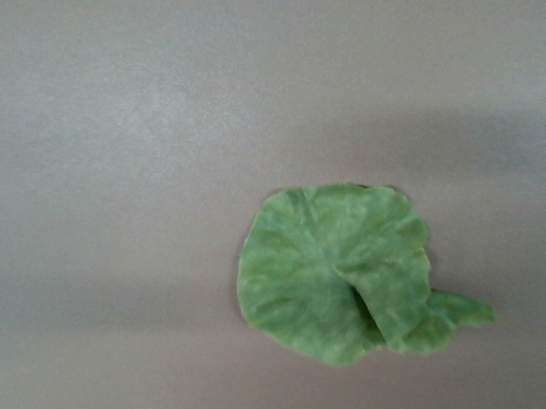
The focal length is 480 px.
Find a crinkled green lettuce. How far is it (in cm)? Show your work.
Location: (335, 265)
Edge pixels: (347, 184), (372, 348)
Span in pixels = sqrt((372 - 347)**2 + (348 - 184)**2) = 166 px
Real span ~ 10.1 cm
Distance = focal length * real span / span in pixels = 480 * 10.1 / 166 = 29.2 cm
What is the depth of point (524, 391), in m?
0.303
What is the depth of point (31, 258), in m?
0.289
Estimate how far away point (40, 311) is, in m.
0.298
